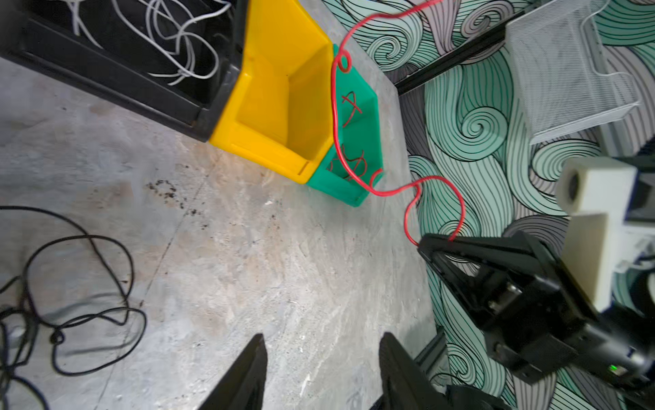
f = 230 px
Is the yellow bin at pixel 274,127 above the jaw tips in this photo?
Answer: yes
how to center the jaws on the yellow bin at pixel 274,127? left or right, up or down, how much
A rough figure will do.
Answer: left by 60 millimetres / up by 44 millimetres
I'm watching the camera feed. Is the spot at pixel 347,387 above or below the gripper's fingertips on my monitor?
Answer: below
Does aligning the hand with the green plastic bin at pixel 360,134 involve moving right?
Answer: yes
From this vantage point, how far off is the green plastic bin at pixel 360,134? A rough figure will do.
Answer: 393 millimetres
